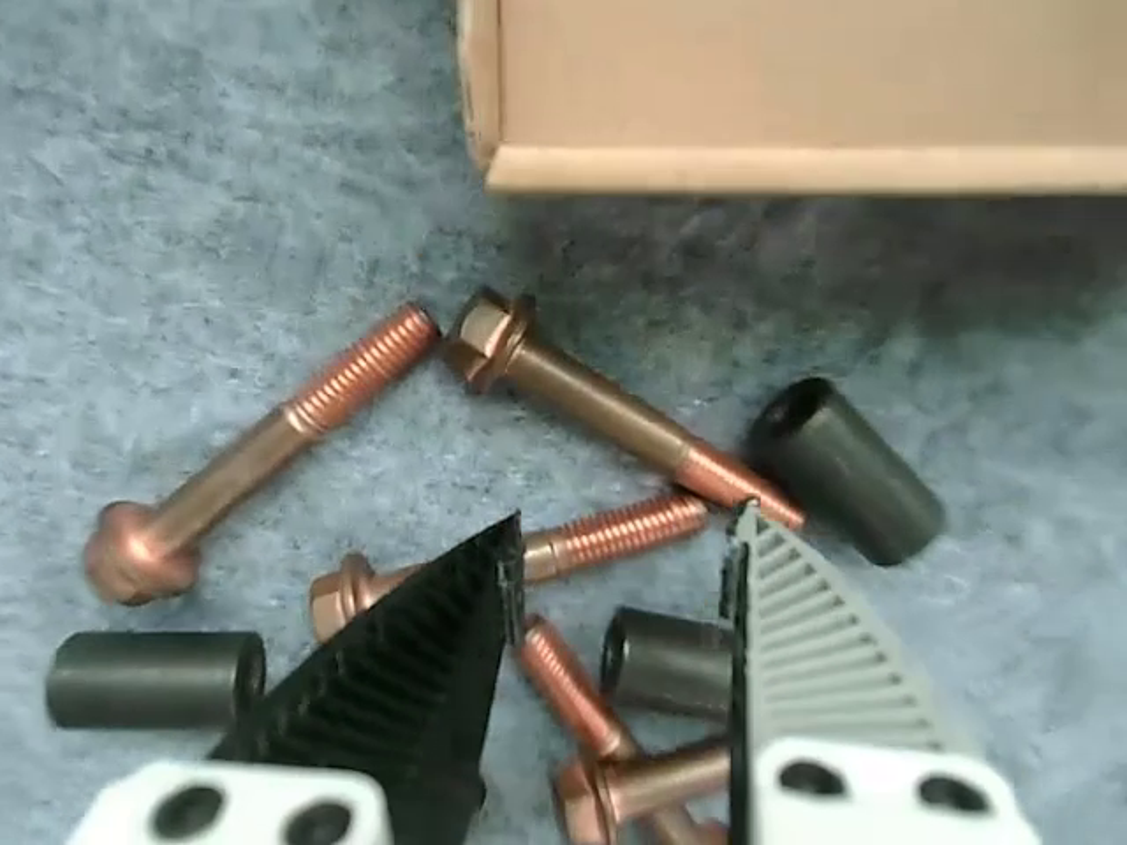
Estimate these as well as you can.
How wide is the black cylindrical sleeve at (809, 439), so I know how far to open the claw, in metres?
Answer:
approximately 0.018 m
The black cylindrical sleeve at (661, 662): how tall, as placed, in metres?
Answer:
approximately 0.015 m
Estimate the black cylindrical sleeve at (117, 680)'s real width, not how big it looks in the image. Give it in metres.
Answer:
approximately 0.017 m
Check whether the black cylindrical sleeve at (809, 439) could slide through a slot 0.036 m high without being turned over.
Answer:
yes
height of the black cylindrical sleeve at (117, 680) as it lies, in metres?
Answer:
approximately 0.015 m
